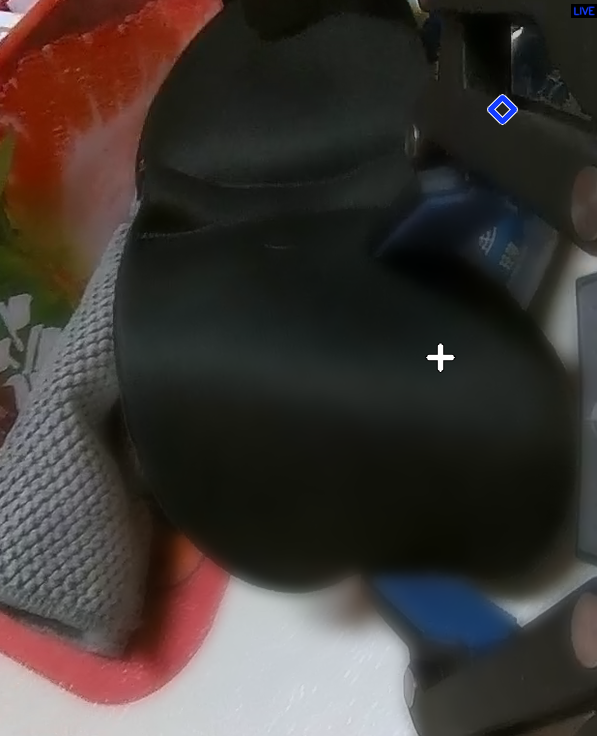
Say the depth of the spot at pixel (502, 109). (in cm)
about 7.8 centimeters
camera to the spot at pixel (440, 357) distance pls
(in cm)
about 12.7 centimeters
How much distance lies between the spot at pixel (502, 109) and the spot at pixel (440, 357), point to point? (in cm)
about 5.6 centimeters
